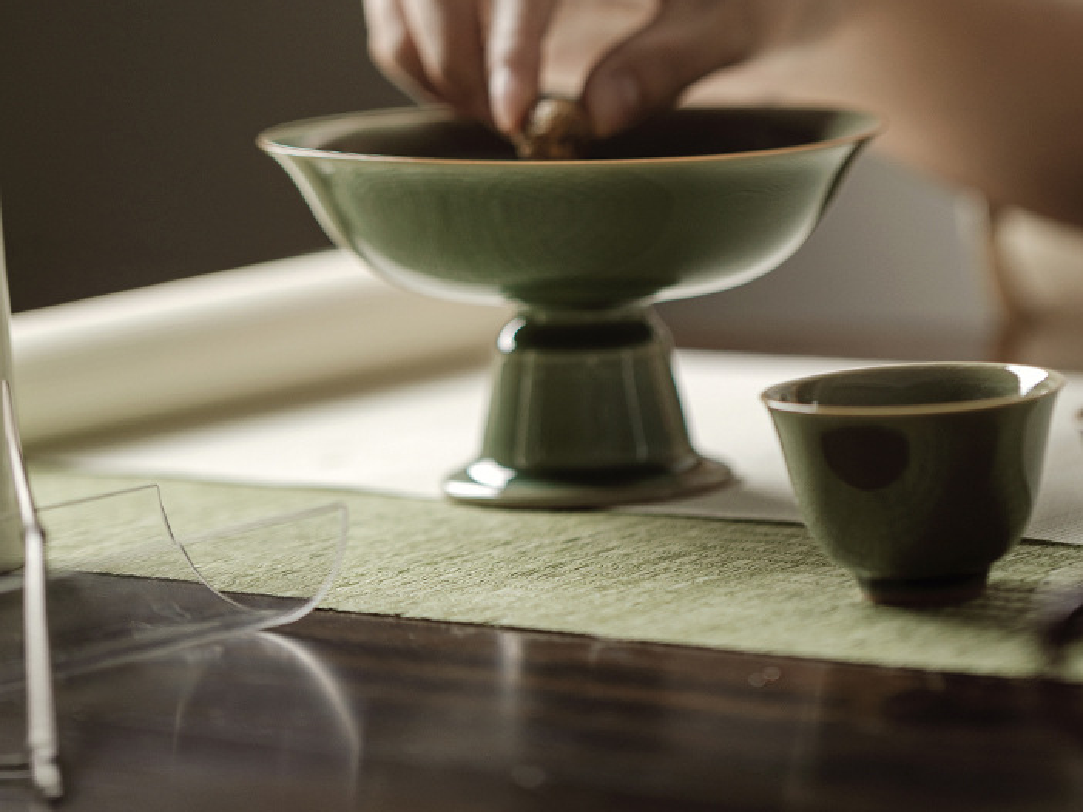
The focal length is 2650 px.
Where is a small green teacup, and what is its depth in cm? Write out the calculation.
Position in the image: (917, 470)
Opposite edges: (790, 476), (1043, 457)
Apparent size = sqrt((1043 - 790)**2 + (476 - 457)**2) = 254 px
True size ~ 4.9 cm
Depth = focal length * true size / apparent size = 2650 * 4.9 / 254 = 51.1 cm
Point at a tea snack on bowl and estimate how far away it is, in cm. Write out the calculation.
Position in the image: (554, 130)
Opposite edges: (516, 148), (587, 116)
Apparent size = sqrt((587 - 516)**2 + (148 - 116)**2) = 78 px
True size ~ 1.9 cm
Depth = focal length * true size / apparent size = 2650 * 1.9 / 78 = 64.6 cm
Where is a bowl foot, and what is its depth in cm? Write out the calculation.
Position in the image: (579, 488)
Opposite edges: (443, 488), (730, 479)
Apparent size = sqrt((730 - 443)**2 + (488 - 479)**2) = 287 px
True size ~ 6.8 cm
Depth = focal length * true size / apparent size = 2650 * 6.8 / 287 = 62.8 cm
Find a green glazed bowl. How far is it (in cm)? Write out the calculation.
Position in the image: (573, 266)
Opposite edges: (327, 233), (781, 261)
Apparent size = sqrt((781 - 327)**2 + (261 - 233)**2) = 455 px
True size ~ 10.7 cm
Depth = focal length * true size / apparent size = 2650 * 10.7 / 455 = 62.3 cm
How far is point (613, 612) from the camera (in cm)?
53.0
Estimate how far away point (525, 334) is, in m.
0.640
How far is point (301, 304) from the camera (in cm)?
80.0
